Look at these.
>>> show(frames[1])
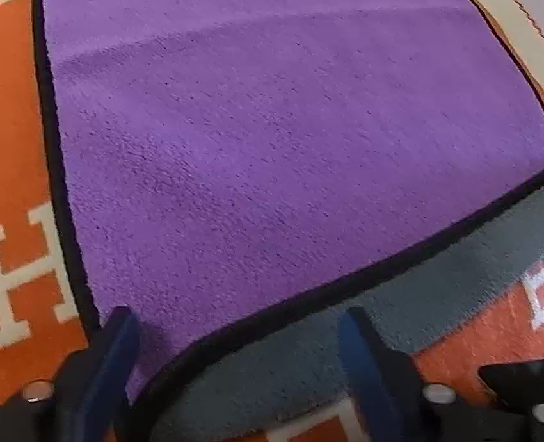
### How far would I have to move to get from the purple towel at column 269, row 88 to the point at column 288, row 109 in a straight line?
1.3 centimetres

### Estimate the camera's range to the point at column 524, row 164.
19.5 centimetres

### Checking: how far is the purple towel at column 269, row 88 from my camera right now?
16.7 centimetres

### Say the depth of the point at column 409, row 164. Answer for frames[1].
17.3 centimetres

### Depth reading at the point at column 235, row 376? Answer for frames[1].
11.4 centimetres

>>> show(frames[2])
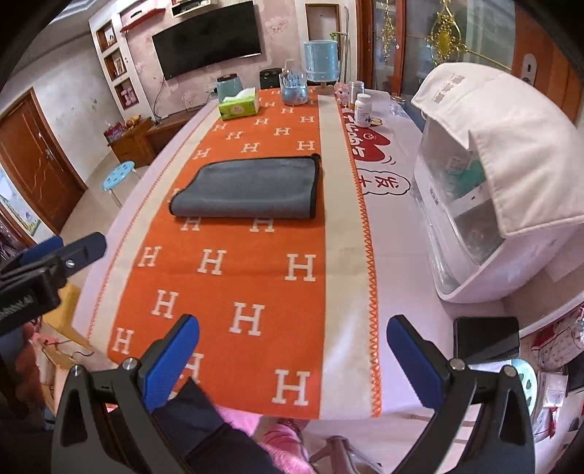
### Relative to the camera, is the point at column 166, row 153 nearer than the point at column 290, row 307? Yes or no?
no

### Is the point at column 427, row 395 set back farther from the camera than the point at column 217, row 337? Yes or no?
no

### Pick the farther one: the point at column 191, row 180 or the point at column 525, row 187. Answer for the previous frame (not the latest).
the point at column 525, row 187

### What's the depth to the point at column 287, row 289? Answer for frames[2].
31.7 centimetres

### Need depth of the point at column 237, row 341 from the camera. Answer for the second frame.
28.1 centimetres

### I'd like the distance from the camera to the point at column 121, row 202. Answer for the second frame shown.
179.2 centimetres

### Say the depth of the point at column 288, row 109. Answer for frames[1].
16.6 centimetres

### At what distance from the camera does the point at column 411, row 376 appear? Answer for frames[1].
8.4 centimetres

